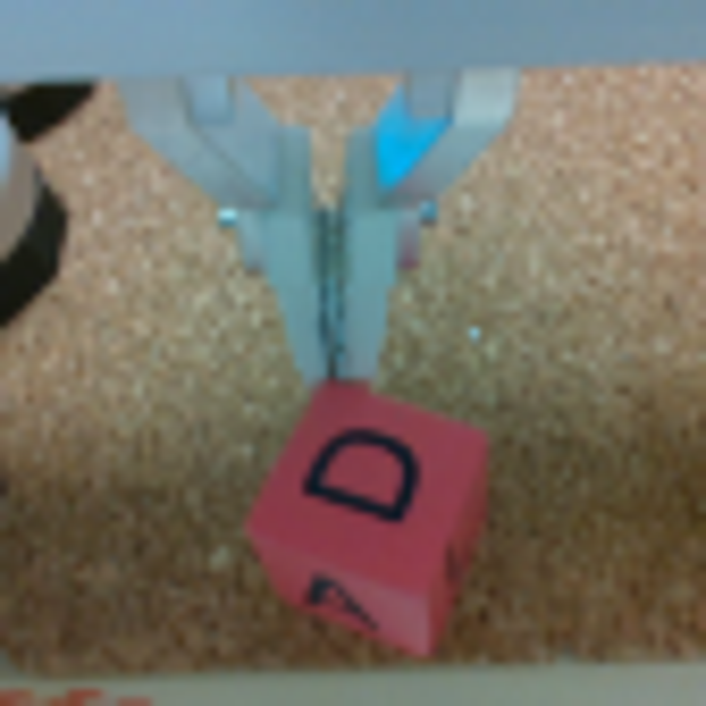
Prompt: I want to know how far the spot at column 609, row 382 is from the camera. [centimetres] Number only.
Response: 20.8

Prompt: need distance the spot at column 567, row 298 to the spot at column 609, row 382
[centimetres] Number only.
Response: 2.7

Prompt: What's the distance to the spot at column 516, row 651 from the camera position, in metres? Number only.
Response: 0.176

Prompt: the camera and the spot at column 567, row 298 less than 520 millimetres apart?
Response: yes

